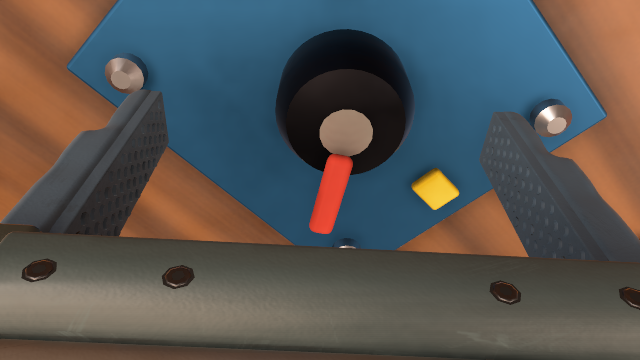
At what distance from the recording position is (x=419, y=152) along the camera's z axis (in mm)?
221

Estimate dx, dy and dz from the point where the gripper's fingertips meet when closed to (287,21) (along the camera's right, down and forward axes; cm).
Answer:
(-1.6, -4.5, 2.4)

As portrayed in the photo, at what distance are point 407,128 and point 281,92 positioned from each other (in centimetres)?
5.1

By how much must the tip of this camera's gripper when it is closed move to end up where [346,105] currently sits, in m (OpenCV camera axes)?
(0.007, -0.009, 0.008)

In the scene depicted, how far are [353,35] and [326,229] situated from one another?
0.078 metres

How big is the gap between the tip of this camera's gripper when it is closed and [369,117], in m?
0.020

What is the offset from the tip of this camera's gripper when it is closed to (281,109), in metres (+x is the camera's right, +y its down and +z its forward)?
(-0.018, -0.009, 0.019)

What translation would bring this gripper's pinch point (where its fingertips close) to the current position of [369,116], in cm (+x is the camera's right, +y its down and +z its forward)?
(1.6, -0.5, 1.1)

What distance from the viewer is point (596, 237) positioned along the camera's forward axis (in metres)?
0.105

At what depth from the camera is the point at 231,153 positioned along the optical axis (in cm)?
22.3

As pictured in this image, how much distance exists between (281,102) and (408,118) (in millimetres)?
50

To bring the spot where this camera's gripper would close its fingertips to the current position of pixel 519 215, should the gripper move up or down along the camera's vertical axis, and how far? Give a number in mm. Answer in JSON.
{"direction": "down", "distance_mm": 29}

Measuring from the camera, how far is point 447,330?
0.066 meters

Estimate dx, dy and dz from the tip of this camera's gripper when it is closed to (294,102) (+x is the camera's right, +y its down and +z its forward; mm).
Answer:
(-12, -10, 11)

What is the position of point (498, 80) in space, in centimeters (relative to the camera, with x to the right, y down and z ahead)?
(7.6, -4.3, 20.0)

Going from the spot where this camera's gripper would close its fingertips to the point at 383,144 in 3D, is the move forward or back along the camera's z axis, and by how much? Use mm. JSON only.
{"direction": "forward", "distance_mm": 20}

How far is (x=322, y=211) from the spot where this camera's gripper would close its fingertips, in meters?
0.039

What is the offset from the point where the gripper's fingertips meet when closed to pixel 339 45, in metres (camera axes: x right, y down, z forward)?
(0.005, -0.031, 0.010)

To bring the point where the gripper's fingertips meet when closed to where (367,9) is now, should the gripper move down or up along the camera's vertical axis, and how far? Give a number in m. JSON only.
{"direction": "up", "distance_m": 0.049}

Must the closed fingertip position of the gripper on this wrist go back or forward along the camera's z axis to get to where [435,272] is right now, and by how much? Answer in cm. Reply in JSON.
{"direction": "back", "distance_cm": 8.7}
